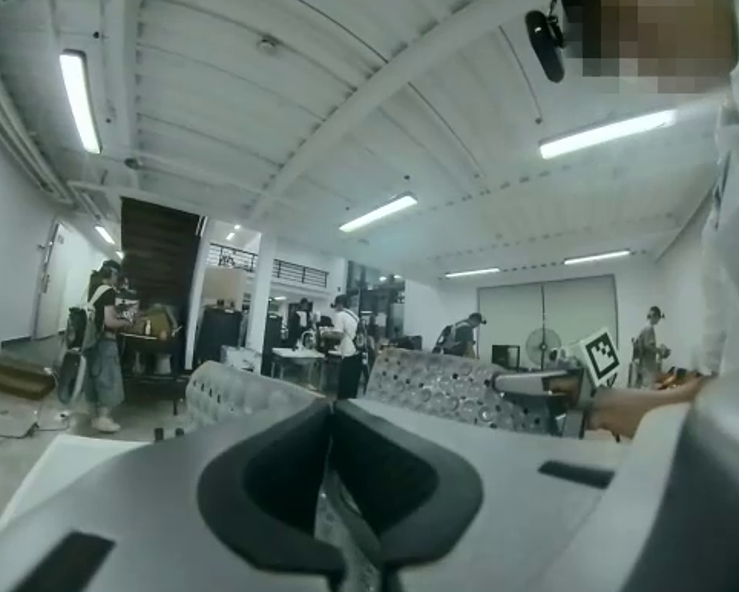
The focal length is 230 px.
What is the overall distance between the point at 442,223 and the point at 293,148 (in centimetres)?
239.2

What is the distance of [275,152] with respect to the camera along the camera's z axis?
1957 millimetres

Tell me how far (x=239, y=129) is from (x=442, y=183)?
86.03 inches

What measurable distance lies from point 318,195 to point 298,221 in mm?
883

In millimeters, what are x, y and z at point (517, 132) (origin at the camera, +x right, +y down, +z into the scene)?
(1337, -1382, 1622)

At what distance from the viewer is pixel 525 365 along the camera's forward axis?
511.0 cm

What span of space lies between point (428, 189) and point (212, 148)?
244.1cm

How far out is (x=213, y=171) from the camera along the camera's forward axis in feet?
6.85

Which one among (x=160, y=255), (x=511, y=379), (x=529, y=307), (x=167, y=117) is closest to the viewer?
(x=511, y=379)

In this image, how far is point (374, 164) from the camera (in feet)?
7.23

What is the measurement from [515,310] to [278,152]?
595.2 centimetres

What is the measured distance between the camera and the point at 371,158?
2.12 m

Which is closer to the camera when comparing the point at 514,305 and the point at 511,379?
the point at 511,379

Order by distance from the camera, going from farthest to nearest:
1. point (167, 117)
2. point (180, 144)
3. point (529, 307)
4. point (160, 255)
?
point (529, 307) → point (160, 255) → point (180, 144) → point (167, 117)

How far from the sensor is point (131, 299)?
2.42 m

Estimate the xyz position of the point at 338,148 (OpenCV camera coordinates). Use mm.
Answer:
(-263, -1418, 1956)

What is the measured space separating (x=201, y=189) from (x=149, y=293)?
6.329 ft

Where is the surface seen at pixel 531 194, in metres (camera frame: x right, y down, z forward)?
(2.013, -1.209, 2.466)

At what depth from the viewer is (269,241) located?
331.7 centimetres

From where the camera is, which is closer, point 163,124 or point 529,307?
point 163,124

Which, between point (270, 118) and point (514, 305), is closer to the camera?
point (270, 118)

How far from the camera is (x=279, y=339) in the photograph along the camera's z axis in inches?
137.63

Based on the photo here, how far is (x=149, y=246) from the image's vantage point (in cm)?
264.1
